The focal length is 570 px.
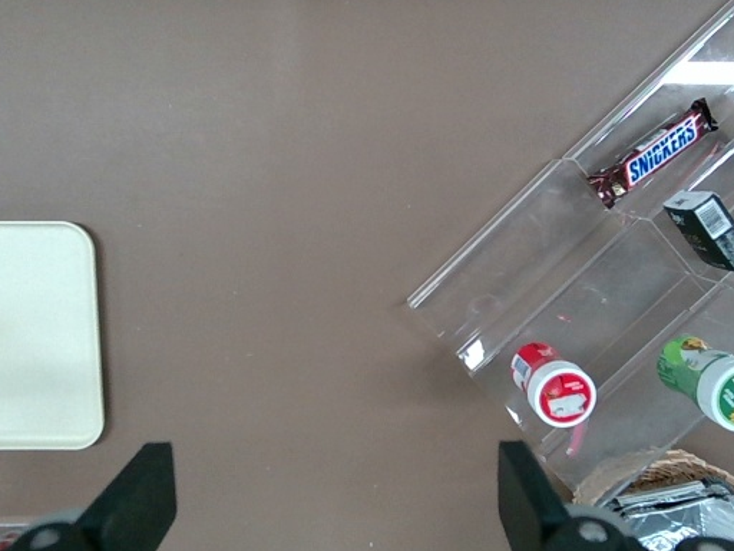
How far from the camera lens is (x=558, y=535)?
0.101 meters

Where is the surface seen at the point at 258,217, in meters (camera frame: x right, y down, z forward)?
(-0.117, -0.063, 0.616)

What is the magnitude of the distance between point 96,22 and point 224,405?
43.1 cm

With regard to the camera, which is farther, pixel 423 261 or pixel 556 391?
pixel 423 261

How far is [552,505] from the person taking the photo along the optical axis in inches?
4.33

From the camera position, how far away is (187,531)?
67.7 cm

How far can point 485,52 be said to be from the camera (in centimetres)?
58.4

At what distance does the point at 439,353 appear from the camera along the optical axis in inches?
24.91

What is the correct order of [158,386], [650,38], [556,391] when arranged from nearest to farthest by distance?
[556,391] < [650,38] < [158,386]

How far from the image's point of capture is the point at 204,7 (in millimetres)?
583

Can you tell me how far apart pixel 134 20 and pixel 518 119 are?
16.31 inches

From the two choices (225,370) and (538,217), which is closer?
(538,217)

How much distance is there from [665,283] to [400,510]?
38.9 cm

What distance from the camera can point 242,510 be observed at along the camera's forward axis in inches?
26.45

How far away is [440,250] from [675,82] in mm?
296

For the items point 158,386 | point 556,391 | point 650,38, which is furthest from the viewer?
point 158,386

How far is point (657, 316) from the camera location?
0.617m

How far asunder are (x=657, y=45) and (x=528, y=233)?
232 millimetres

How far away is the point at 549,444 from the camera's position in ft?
1.939

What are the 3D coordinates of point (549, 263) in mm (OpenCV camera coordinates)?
(199, -13, 615)

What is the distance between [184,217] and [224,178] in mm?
61

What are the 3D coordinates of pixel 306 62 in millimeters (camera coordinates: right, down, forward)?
(-64, -223, 588)
